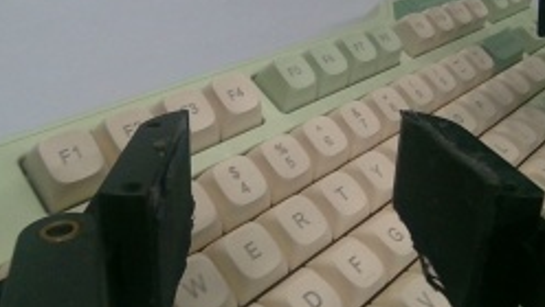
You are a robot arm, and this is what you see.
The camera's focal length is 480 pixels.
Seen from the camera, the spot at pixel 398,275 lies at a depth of 14.4cm.
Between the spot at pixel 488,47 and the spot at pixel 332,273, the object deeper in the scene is the spot at pixel 488,47.
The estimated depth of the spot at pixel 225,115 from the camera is 15.0cm.
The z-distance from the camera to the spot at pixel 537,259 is 6.9cm.
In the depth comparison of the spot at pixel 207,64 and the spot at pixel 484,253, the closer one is the spot at pixel 484,253.
